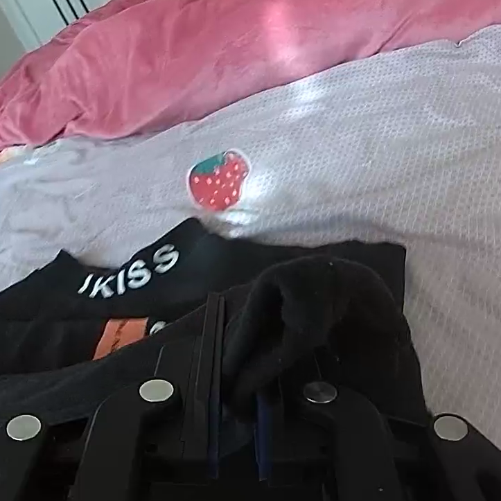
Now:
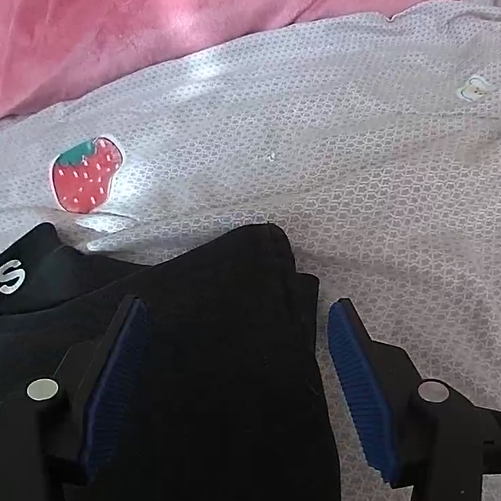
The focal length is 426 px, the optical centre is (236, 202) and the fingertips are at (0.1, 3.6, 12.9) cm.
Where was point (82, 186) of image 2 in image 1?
[217, 189]
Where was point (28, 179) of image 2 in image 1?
[167, 185]
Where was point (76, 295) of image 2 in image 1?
[223, 269]
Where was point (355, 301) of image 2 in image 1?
[432, 263]
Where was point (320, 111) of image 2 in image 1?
[404, 127]
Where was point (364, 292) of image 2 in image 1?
[438, 258]
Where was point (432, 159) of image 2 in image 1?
[486, 160]
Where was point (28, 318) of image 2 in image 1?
[181, 289]
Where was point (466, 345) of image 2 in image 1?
out of view
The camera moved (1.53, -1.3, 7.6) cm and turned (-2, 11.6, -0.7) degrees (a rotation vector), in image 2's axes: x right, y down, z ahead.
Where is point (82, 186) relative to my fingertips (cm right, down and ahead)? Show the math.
Same point in image 1: (217, 189)
Lens distortion: too large to triangulate
Estimated depth: about 27.6 cm
Right of the camera: about -10.4 cm
Down from the camera: about -1.1 cm
From the fingertips = (right, down, depth) - fingertips = (-10.4, -1.1, 27.6) - (0.1, 3.6, 12.9) = (-10.5, -4.7, 14.7) cm
Between the fingers? no
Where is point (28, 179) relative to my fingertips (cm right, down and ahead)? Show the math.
Same point in image 1: (167, 185)
Lens distortion: too large to triangulate
Estimated depth: about 30.1 cm
Right of the camera: about -16.1 cm
Down from the camera: about -1.8 cm
From the fingertips = (right, down, depth) - fingertips = (-16.1, -1.8, 30.1) - (0.1, 3.6, 12.9) = (-16.2, -5.4, 17.2) cm
Between the fingers? no
